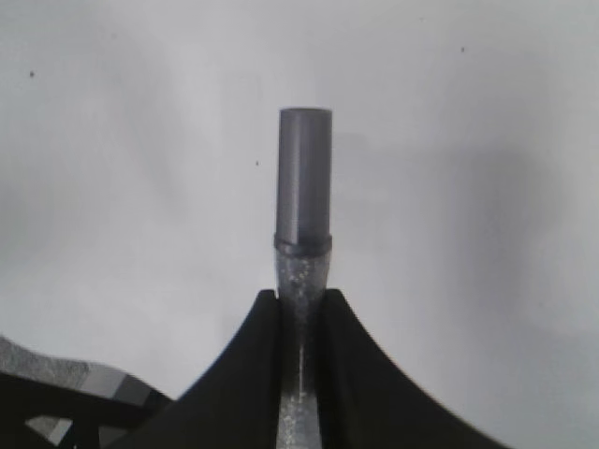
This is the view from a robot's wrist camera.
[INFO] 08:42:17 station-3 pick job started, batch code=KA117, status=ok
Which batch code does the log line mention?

The batch code in the log line is KA117.

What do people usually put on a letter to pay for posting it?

A postage stamp

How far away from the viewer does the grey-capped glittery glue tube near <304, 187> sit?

9.8 centimeters

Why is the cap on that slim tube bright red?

The cap isn't red; it's grey.

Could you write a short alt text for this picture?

A slim, speckled tube with a grey cap is seen between dark gripper fingers above a pale, plain surface.

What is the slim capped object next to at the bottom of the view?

It is next to the dark gripper fingers.

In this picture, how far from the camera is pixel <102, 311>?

21.7 centimeters

